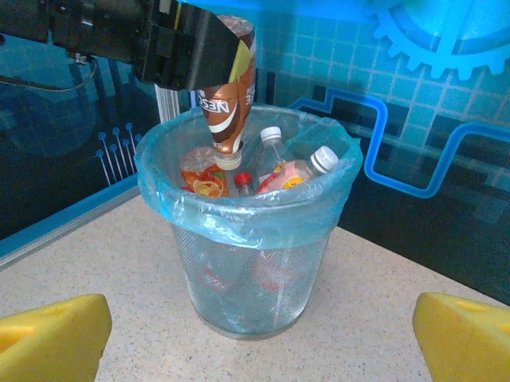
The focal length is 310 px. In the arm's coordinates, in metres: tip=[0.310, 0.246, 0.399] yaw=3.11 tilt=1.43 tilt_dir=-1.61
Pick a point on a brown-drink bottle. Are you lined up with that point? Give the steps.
Brown-drink bottle: pixel (227, 99)
Spot straight below the gripper: below the image
Error right in the image ≈ -0.028 m
Error up in the image ≈ 0.232 m
Image right, in the arm's axes = (cos(yaw), sin(yaw)) = (cos(3.11), sin(3.11)) = (-1.000, 0.032)
Image up, in the arm's axes = (-sin(yaw), cos(yaw)) = (-0.032, -1.000)
Move = error right · image right + error up · image up = -0.028 · (-1.000, 0.032) + 0.232 · (-0.032, -1.000) = (0.021, -0.233) m
Target = tip + move = (0.310, 0.246) + (0.021, -0.233) = (0.331, 0.013) m
Distance to move = √(0.021² + (-0.233)²) = 0.234 m
Lined up (within 0.02 m)? 0.234 ≥ 0.02, so no
